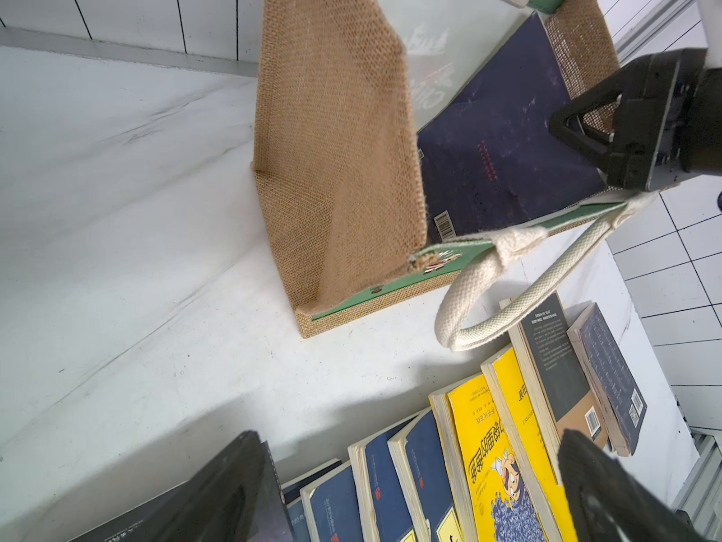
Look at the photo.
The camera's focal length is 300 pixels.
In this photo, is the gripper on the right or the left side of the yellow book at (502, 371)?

Left

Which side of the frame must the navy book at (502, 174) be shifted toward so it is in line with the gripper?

Left

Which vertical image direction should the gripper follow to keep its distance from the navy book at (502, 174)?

Down

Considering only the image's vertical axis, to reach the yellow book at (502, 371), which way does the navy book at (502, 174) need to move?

Down

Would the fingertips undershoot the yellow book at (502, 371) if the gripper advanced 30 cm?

No

